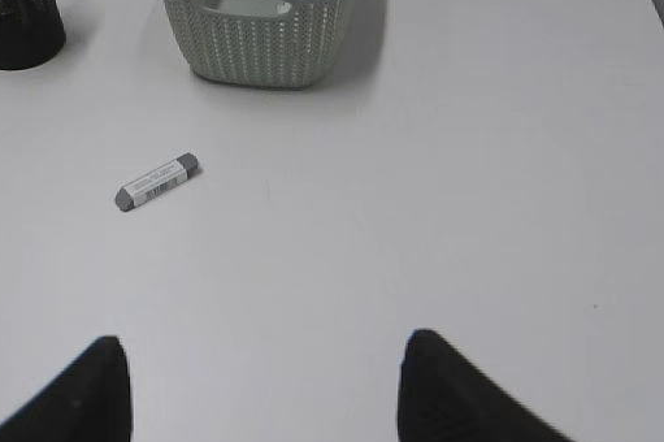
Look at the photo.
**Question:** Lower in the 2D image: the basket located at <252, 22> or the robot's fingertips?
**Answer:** the robot's fingertips

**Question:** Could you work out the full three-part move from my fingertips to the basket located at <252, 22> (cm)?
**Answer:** 0.4 left, 3.1 up and 38.9 forward

